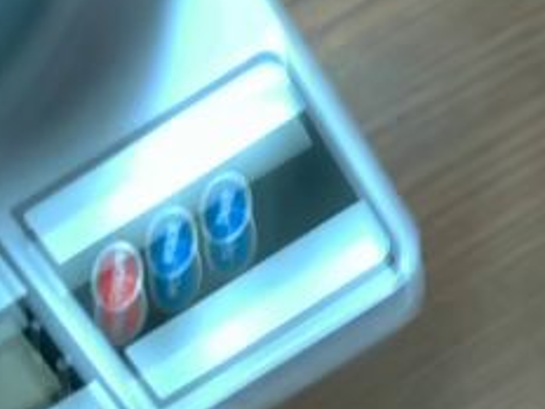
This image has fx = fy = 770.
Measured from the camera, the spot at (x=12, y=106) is 17.5 cm away.
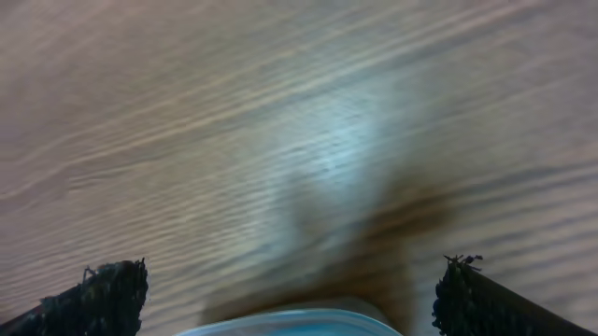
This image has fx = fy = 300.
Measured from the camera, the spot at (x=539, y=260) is 16.4 cm away.
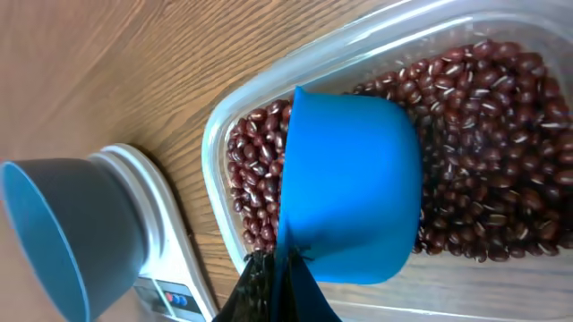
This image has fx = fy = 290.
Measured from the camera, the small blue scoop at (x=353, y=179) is 10.0 cm away.
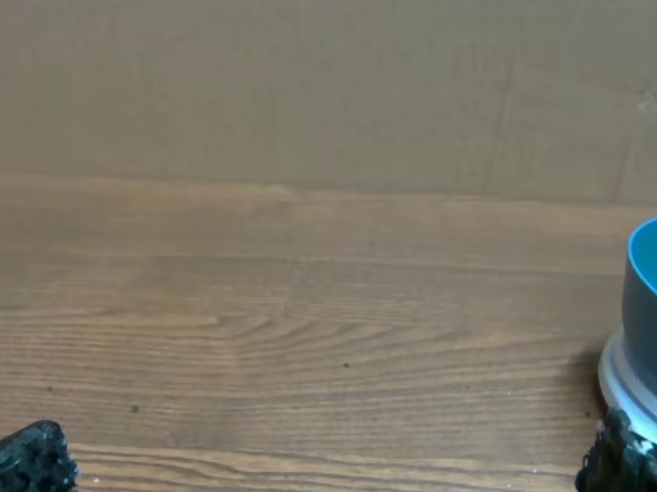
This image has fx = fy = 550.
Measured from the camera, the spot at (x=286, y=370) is 35.6 cm away.
